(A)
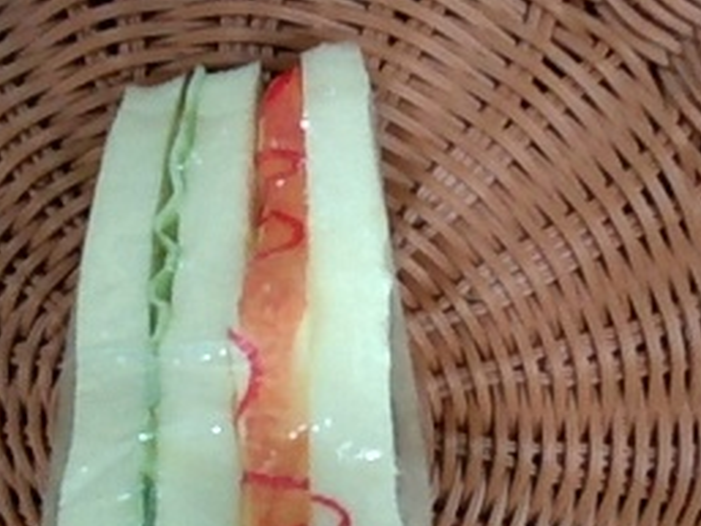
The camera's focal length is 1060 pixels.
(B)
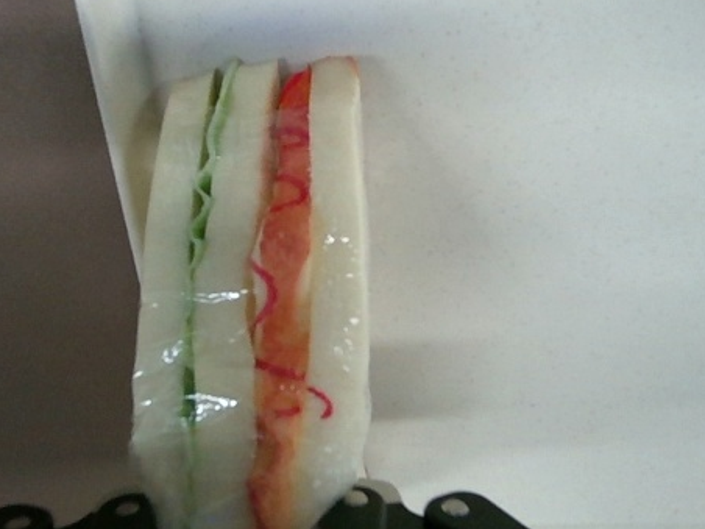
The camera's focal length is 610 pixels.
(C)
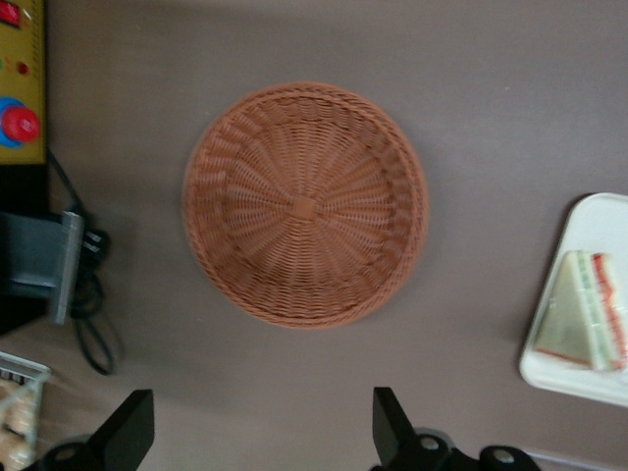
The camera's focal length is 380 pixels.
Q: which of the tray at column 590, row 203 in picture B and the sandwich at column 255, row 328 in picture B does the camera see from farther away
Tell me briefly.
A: The tray is further away.
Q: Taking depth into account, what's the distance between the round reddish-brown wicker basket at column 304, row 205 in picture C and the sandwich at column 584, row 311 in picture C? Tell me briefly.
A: Around 36.2 centimeters.
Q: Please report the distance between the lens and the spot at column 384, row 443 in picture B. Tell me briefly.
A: Estimated at 21.0 centimeters.
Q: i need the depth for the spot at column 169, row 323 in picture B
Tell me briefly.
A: 12.8 centimeters.
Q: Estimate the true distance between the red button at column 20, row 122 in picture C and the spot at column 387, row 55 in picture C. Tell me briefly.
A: About 44.9 centimeters.
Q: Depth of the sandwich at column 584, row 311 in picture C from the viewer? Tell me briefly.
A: Its depth is about 45.3 centimeters.
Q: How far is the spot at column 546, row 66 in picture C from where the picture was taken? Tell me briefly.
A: Around 43.6 centimeters.
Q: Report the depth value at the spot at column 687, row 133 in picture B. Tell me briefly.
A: Approximately 16.0 centimeters.
